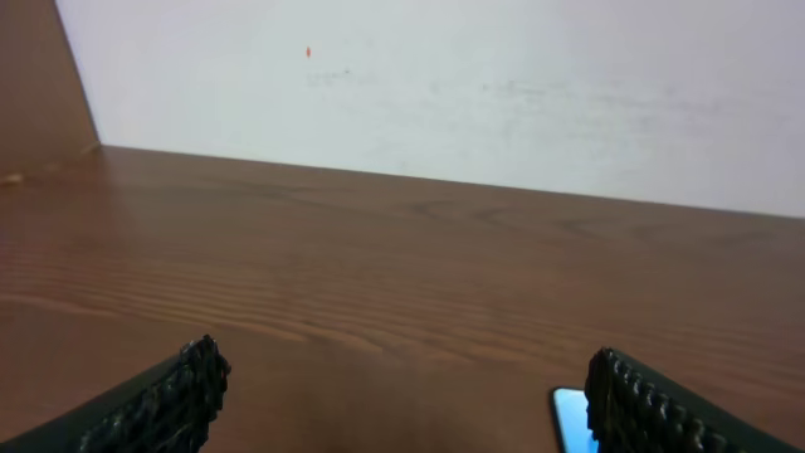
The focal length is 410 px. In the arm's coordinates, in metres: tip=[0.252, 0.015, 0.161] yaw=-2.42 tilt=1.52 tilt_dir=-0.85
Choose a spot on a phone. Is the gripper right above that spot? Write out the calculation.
Phone: at (569, 398)
Going straight down, the gripper lands: below the image
Error right in the image ≈ 0.128 m
Error up in the image ≈ 0.127 m
Image right, in the arm's axes = (cos(yaw), sin(yaw)) = (cos(-2.42), sin(-2.42)) = (-0.751, -0.661)
Image up, in the arm's axes = (-sin(yaw), cos(yaw)) = (0.661, -0.751)
Move = error right × image right + error up × image up = 0.128 × (-0.751, -0.661) + 0.127 × (0.661, -0.751) = (-0.012, -0.180) m
New position = tip + move = (0.252, 0.015) + (-0.012, -0.180) = (0.240, -0.165) m
Distance to move = √((-0.012)² + (-0.180)²) = 0.180 m
Lined up (within 0.02 m)? 0.180 ≥ 0.02, so no
